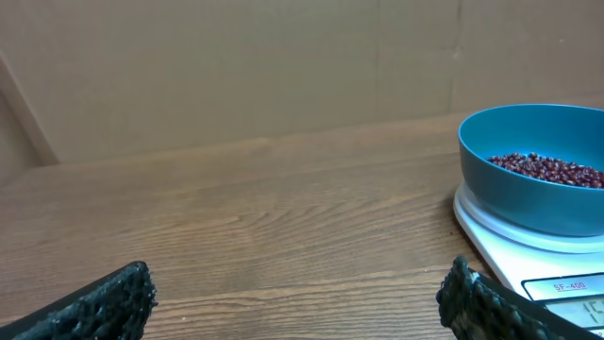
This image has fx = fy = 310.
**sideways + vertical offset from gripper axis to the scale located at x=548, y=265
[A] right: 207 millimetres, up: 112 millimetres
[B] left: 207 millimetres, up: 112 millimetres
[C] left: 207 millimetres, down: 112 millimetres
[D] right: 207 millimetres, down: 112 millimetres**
[D]

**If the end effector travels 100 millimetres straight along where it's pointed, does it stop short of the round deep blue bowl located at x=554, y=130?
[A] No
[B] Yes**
[B]

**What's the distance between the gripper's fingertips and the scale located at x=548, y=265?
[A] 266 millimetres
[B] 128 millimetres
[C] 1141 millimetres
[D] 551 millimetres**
[A]

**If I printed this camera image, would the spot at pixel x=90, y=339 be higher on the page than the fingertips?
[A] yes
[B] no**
[B]

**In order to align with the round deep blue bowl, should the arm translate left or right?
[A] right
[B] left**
[A]

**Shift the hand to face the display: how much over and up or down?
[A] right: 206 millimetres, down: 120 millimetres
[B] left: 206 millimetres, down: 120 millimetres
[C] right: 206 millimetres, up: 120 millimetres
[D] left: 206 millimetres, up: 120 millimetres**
[A]

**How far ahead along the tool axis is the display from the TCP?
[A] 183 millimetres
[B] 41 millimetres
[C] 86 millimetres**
[C]

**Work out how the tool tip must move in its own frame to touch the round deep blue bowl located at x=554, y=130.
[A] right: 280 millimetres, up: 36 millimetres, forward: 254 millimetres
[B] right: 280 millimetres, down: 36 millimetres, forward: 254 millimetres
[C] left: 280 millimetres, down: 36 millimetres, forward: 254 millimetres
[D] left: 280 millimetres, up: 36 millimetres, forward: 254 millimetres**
[B]

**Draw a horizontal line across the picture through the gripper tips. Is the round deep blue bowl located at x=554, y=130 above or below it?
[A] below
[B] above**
[B]

